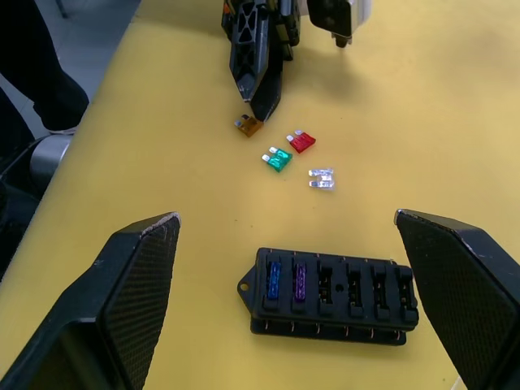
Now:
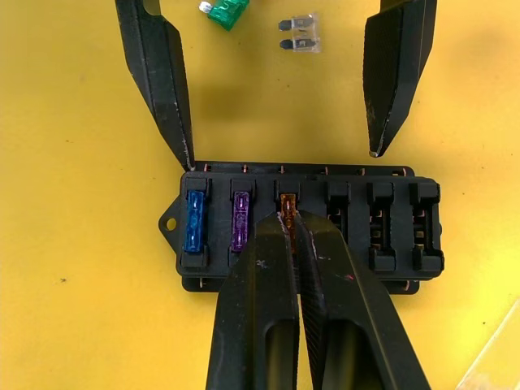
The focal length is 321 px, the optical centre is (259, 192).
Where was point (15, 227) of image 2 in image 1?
hidden
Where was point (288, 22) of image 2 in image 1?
[315, 171]
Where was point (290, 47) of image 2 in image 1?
[316, 185]
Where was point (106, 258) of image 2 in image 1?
[191, 307]
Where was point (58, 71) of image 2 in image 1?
[173, 186]
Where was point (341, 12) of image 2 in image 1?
[347, 168]
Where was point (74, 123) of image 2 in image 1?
hidden
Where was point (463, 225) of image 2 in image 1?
hidden
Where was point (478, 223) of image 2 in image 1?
hidden
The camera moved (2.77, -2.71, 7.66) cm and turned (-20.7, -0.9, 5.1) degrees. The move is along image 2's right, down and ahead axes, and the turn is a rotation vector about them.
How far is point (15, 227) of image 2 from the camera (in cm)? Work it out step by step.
Match in image 1: hidden, so can't triangulate
Depth by eye ~ 13.3 cm
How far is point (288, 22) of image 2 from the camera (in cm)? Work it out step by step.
Match in image 1: (315, 171)
Lens distortion: small
With the camera's turn undone = (315, 171) rotated by (20.7, 0.9, -5.1) degrees = (318, 40)
Parallax in x = 318 - 288 = 30 px
Pixels from centre = 318 - 259 = 59 px
Depth = (focal length * move right - pixels from centre * move ahead) / parallax = (321 * 2.77 - 59 * 7.66) / 30 = (889.17 - 451.94) / 30 = 437.23 / 30 = 14.6 cm
